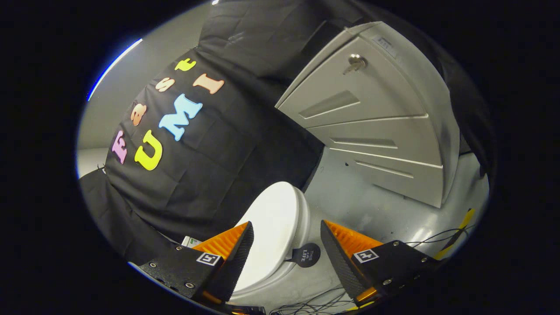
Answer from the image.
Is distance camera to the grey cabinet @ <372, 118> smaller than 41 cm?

Yep.

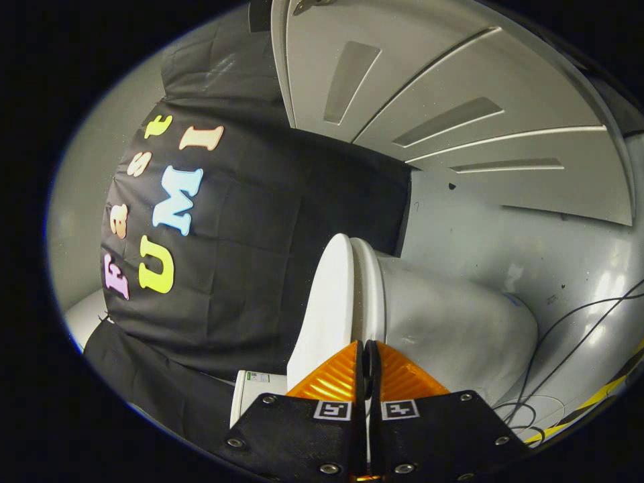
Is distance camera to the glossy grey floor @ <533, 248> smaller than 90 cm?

Yep.

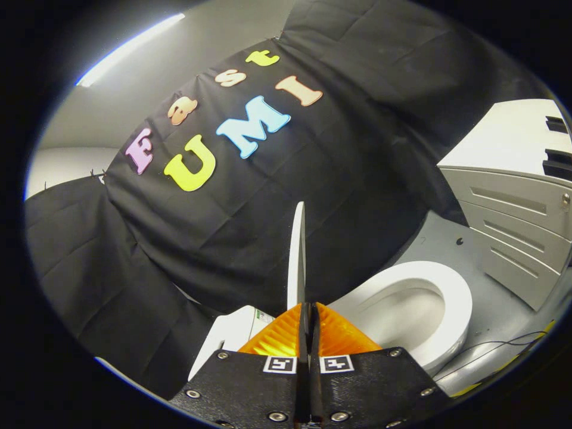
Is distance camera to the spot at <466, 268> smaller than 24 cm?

Nope.

